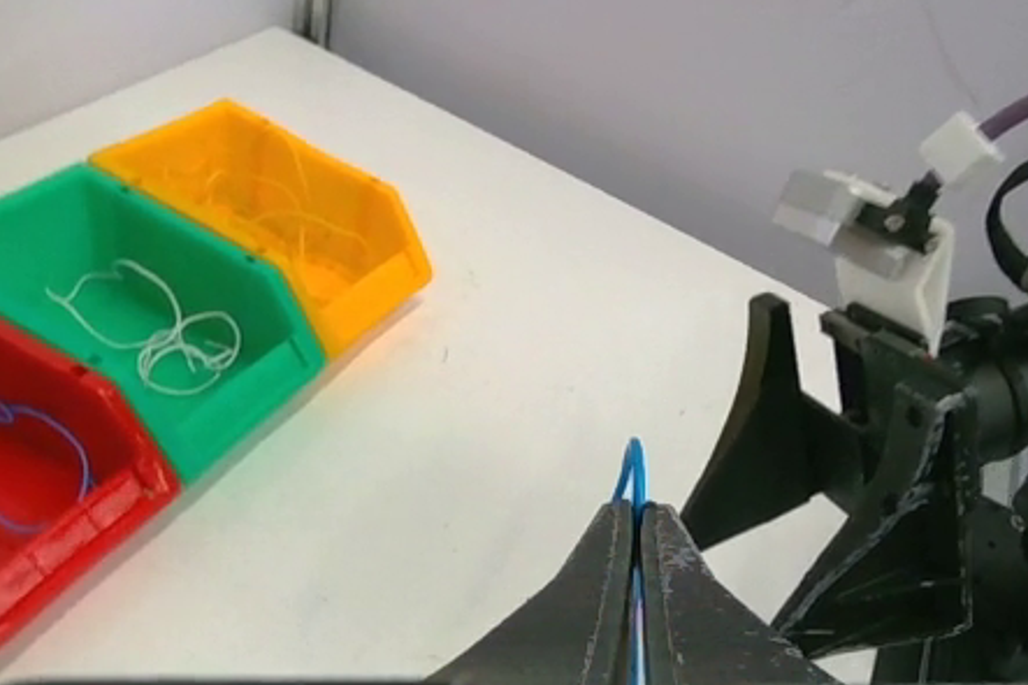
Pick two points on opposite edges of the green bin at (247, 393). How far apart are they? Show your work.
Physical span: about 18.6 cm
Opposite edges: (3, 196), (275, 410)
Apparent span = sqrt((275 - 3)^2 + (410 - 196)^2) = 346 px
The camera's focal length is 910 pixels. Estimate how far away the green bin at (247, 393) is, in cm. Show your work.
Distance from the camera = focal length * physical span / apparent span = 910 * 18.6 / 346 = 48.9 cm
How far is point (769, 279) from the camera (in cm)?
83.3
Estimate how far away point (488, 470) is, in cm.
58.0
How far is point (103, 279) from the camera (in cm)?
55.5
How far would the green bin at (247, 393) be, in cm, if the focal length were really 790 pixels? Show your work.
Distance from the camera = focal length * physical span / apparent span = 790 * 18.6 / 346 = 42.5 cm
